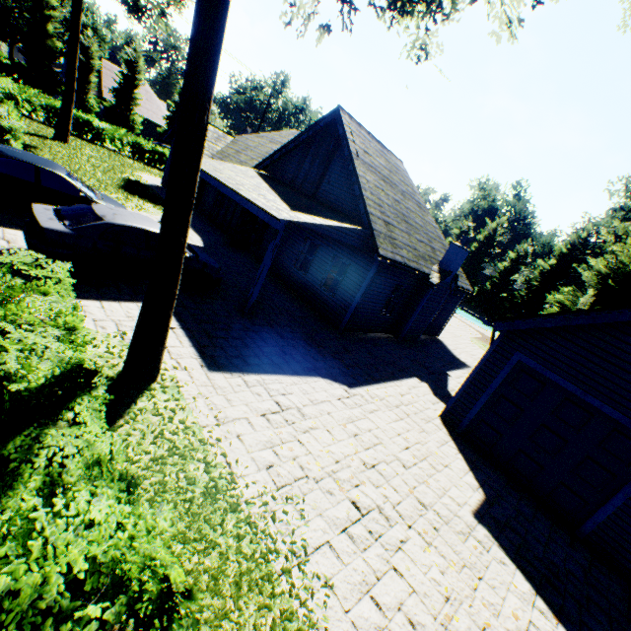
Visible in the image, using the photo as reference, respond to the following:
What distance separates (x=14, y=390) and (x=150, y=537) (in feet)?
7.88

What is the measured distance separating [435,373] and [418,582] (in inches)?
384

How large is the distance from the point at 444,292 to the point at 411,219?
12.9 feet

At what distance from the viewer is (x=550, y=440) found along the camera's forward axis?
8.12 metres

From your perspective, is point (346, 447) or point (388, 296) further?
point (388, 296)

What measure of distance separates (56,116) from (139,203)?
16.9 m

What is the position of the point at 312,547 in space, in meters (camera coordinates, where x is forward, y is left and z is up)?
(4.45, 0.05, -3.28)

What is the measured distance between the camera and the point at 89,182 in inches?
605

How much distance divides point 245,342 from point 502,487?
7638mm

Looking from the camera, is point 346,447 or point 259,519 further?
point 346,447

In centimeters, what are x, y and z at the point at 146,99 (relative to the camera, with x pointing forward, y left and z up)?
(4547, 2437, 3119)

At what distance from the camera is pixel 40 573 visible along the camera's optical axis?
199 cm

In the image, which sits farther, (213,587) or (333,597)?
(333,597)

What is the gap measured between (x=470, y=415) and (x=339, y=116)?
1227cm

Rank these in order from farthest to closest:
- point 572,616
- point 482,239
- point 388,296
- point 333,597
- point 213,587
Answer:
point 482,239 > point 388,296 > point 572,616 > point 333,597 > point 213,587

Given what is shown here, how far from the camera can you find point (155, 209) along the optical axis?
16.9 metres

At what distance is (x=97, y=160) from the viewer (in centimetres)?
2125

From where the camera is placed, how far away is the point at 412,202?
1619 cm

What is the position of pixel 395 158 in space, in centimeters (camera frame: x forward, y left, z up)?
(1659, -423, 827)

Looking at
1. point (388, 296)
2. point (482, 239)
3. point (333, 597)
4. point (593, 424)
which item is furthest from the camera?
point (482, 239)

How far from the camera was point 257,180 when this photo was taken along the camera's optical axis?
13.8 m

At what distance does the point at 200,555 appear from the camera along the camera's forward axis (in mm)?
3725

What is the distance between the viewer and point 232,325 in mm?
9195
